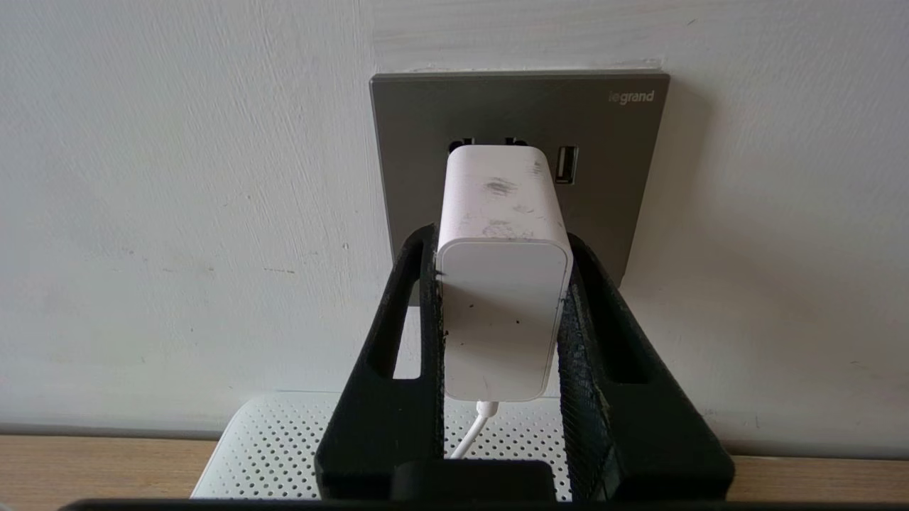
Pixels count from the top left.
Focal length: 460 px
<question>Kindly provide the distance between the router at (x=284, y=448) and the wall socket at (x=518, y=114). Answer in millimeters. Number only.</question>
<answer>171</answer>
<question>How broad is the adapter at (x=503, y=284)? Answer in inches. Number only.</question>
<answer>1.1</answer>
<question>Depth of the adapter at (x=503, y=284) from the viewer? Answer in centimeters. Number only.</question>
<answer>10.4</answer>
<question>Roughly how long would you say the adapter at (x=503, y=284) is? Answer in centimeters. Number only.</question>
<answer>7.1</answer>
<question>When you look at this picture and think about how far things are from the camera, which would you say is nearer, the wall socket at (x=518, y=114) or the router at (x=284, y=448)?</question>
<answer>wall socket</answer>
